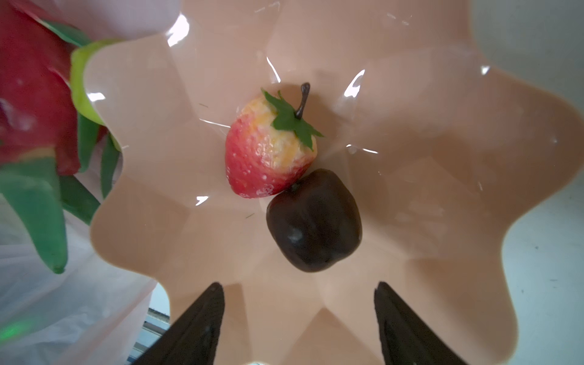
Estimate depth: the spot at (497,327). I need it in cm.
10.1
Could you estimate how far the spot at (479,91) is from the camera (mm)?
97
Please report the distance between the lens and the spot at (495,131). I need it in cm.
9.5
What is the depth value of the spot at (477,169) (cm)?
10.5
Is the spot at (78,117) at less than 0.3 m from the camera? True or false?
True.
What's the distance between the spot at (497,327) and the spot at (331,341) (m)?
0.088
